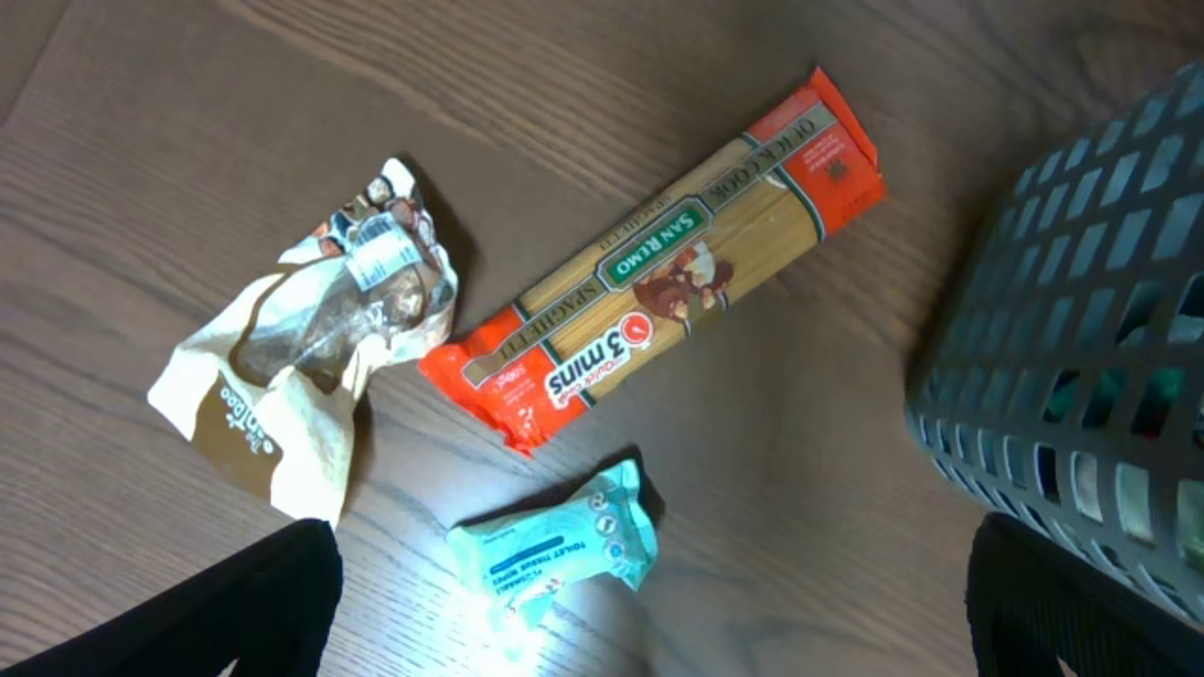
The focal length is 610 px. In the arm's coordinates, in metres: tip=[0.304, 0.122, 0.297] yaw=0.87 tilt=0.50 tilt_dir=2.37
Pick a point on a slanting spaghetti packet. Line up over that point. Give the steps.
Slanting spaghetti packet: pixel (657, 283)
Going straight down, the gripper lands at: (586, 411)
Offset right in the image ≈ 0.042 m
Offset up in the image ≈ 0.079 m
Image right, in the arm's axes = (cos(yaw), sin(yaw)) = (cos(0.87), sin(0.87)) = (0.645, 0.764)
Image up, in the arm's axes = (-sin(yaw), cos(yaw)) = (-0.764, 0.645)
Move = offset right * image right + offset up * image up = 0.042 * (0.645, 0.764) + 0.079 * (-0.764, 0.645) = (-0.033, 0.083) m
Target = tip + move = (0.304, 0.122) + (-0.033, 0.083) = (0.271, 0.205) m
Distance to move = sqrt((-0.033)^2 + 0.083^2) = 0.089 m
Already lined up (within 0.02 m)? 0.089 >= 0.02, so no
